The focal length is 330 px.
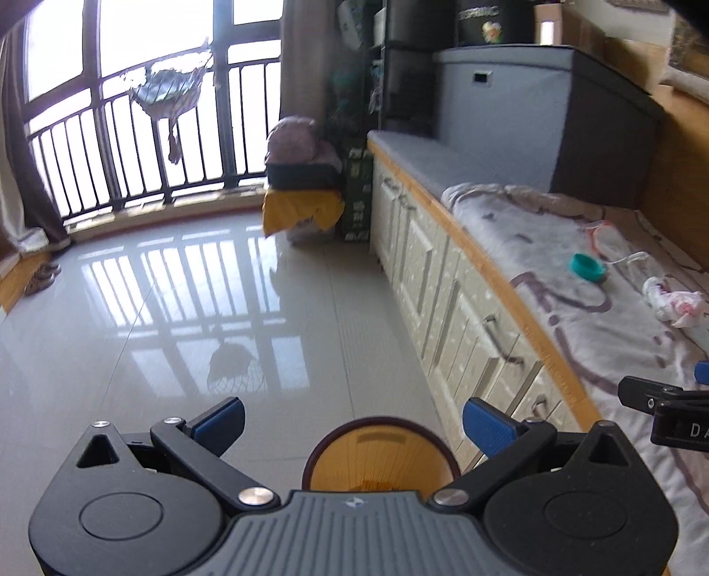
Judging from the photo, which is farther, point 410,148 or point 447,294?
point 410,148

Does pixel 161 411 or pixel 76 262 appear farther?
pixel 76 262

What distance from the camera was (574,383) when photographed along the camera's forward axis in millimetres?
281

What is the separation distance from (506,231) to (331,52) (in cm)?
147.9

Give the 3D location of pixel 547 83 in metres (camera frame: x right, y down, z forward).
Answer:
(0.397, -0.492, 0.455)

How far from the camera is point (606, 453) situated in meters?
0.072

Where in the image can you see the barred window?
[132, 133]

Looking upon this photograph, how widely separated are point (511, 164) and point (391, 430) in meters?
0.656

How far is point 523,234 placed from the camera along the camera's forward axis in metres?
0.439

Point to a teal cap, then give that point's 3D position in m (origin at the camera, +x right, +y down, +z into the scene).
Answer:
(587, 267), at (0.331, -0.078, 0.378)

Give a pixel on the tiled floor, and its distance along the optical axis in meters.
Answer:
(177, 310), 1.146 meters

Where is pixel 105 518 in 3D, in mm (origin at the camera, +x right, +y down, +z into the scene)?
(-48, 38, 42)

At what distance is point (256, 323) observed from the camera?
110.6 centimetres

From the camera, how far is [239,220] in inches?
67.67

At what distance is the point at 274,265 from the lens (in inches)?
54.11

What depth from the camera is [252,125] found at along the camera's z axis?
1.584 metres

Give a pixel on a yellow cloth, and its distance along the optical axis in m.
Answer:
(303,194), 1.290 m

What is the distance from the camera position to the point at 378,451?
1.923ft

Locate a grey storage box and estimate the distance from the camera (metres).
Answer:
(509, 106), 0.603 metres

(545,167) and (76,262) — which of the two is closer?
(545,167)

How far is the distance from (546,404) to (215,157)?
201.9cm

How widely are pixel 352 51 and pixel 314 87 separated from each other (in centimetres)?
27.3

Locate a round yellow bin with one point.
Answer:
[379,457]
